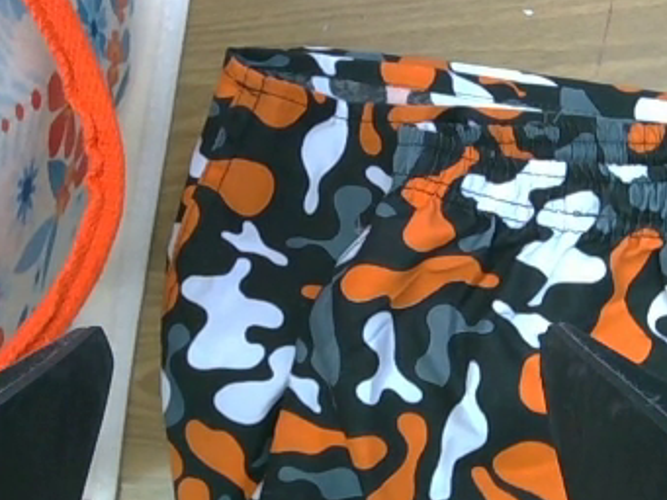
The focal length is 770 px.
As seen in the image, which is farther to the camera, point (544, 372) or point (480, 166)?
point (480, 166)

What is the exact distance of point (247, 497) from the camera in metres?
0.33

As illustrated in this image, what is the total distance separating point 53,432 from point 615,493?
8.6 cm

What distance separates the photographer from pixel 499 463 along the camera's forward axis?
30.1cm

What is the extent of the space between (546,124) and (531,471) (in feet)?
0.46

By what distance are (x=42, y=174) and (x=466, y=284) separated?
0.16 meters

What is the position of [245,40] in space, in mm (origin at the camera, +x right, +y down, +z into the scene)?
(-41, -99, 363)

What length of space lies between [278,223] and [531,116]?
11.7 cm

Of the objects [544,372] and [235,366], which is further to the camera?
[235,366]

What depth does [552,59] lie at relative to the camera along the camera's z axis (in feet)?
1.07

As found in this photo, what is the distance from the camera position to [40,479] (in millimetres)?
118

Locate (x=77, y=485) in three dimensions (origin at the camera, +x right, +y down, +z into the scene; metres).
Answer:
(-0.044, 0.041, 0.134)

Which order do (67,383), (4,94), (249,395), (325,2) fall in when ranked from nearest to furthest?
(67,383), (4,94), (249,395), (325,2)

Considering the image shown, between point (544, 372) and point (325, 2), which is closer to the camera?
point (544, 372)

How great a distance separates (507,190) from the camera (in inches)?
11.60

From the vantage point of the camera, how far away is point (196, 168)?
333 mm

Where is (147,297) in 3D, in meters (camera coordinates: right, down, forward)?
(-0.087, 0.022, 0.363)

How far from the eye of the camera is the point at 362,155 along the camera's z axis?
13.22 inches

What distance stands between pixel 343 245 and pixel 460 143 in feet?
0.22

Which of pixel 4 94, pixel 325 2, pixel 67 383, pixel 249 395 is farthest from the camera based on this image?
pixel 325 2

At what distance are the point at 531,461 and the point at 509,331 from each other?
0.06 meters

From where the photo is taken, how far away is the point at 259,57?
1.080 ft

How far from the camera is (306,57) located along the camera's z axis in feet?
1.10
